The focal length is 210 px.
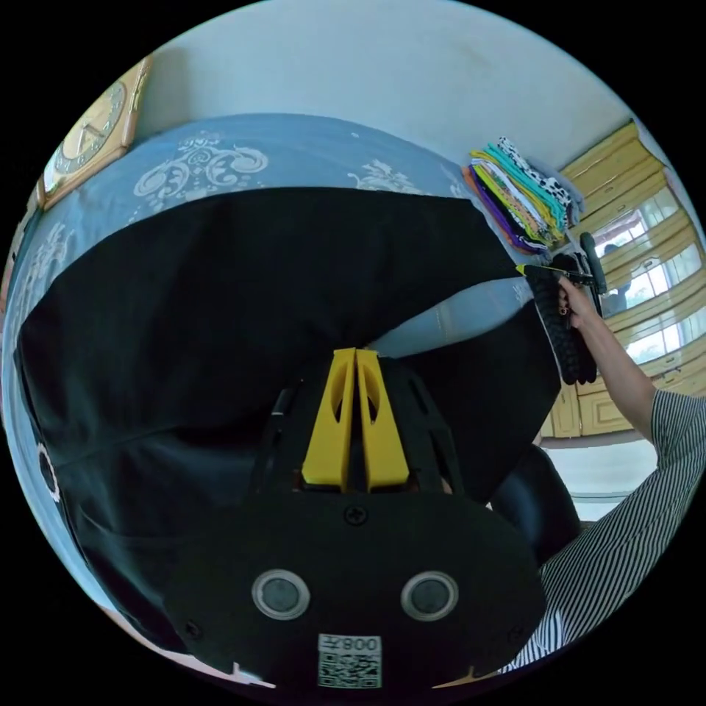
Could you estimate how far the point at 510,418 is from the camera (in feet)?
1.260

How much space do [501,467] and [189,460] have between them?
21.38 inches

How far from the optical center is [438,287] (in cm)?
38.5

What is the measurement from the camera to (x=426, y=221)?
439mm

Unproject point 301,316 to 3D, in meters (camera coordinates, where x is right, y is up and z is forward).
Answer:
(-0.072, 0.056, 0.264)

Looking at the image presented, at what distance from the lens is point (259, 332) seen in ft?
0.783

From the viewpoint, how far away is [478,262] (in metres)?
0.488

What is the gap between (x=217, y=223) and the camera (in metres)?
0.237

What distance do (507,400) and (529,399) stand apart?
0.434 ft

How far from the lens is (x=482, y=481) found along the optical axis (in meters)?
0.316

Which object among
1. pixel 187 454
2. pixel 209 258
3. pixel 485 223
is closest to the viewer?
pixel 187 454

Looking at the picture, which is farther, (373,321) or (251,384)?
(373,321)

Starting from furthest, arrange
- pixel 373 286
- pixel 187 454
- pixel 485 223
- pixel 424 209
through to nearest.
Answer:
pixel 485 223, pixel 424 209, pixel 373 286, pixel 187 454

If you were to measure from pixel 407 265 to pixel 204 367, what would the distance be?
1.203 ft

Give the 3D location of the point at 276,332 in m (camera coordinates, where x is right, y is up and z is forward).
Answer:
(-0.099, 0.033, 0.247)

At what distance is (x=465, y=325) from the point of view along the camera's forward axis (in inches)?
15.55

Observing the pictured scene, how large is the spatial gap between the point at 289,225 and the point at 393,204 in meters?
0.270

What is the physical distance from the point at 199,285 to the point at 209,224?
11.3 centimetres

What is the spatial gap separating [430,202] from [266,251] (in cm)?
51.2

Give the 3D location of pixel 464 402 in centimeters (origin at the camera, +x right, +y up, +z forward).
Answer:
(19.3, -7.7, 33.5)

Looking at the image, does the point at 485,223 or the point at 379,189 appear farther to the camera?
the point at 485,223

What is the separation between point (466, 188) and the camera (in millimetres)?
701

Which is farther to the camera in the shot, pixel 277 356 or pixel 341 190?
pixel 341 190
